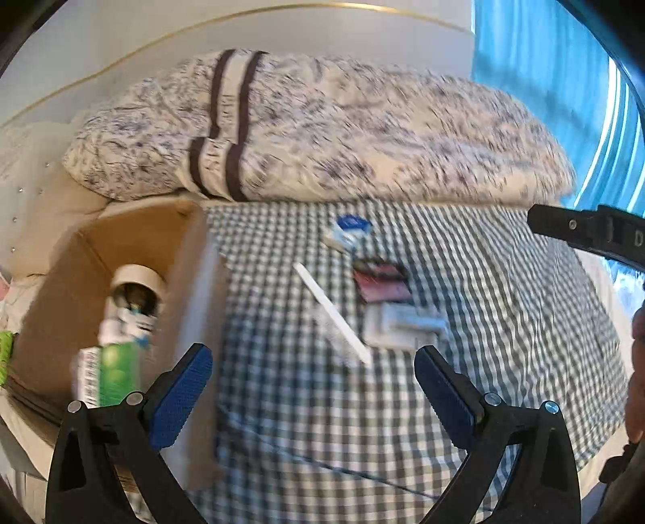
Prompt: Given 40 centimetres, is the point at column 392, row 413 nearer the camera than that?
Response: Yes.

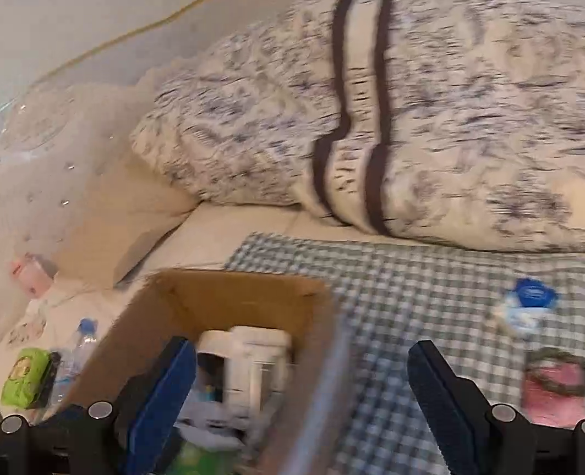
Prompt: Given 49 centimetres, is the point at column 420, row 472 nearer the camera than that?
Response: Yes.

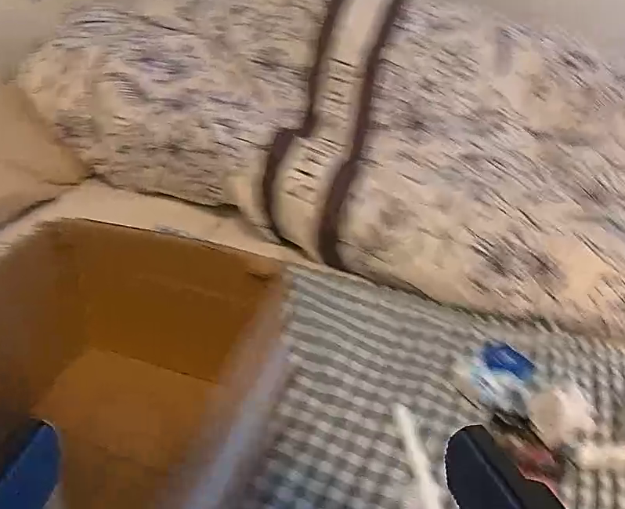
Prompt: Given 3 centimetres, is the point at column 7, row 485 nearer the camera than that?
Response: No.

